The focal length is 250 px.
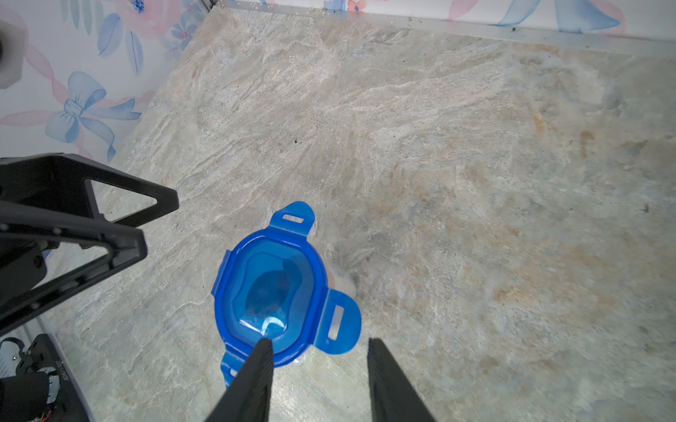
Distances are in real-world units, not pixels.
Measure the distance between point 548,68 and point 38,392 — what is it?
2.681 feet

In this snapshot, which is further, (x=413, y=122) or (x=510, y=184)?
(x=413, y=122)

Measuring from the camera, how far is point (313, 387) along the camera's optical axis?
27.7cm

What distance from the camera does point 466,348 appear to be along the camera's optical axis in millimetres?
253

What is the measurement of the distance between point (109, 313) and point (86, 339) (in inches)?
2.16

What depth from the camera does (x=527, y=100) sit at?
1.028ft

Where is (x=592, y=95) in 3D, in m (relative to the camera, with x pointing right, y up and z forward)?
(0.287, 0.122, 0.297)

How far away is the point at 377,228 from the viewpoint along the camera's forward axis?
1.029ft

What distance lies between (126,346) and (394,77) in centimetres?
55.7

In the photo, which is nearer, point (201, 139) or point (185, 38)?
point (201, 139)

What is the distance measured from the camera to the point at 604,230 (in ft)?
0.841

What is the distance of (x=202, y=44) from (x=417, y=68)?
1.597 feet

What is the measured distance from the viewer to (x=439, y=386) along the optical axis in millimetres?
249

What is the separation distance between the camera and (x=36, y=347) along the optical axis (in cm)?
39.4

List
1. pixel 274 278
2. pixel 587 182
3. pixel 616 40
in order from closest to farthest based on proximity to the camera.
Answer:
1. pixel 274 278
2. pixel 587 182
3. pixel 616 40

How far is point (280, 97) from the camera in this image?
0.427 m

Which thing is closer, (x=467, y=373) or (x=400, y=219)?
(x=467, y=373)

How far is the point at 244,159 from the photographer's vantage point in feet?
1.329

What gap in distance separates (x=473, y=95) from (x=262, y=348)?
0.371 metres

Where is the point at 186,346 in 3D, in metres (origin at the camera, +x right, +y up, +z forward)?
(-0.211, -0.175, 0.331)

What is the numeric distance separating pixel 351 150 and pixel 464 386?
11.19 inches

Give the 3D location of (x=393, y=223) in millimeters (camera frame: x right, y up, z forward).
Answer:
(68, -14, 311)

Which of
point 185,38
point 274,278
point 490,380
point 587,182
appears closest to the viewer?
point 274,278
